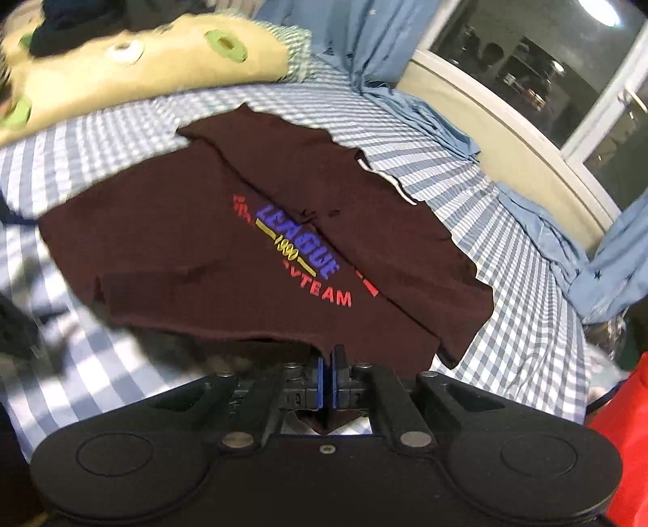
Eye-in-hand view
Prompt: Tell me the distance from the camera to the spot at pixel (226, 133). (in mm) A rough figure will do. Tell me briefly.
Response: About 512 mm from the camera.

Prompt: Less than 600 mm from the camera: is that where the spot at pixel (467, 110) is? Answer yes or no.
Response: no

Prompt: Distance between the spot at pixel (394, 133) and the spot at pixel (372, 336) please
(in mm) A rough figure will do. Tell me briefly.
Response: Roughly 796 mm.

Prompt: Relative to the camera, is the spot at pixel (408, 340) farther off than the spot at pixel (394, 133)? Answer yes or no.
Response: no

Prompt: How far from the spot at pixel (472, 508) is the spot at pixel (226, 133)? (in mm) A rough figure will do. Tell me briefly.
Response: Around 615 mm, point to point.

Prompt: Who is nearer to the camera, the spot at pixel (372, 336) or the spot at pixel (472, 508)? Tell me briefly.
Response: The spot at pixel (472, 508), it seems.

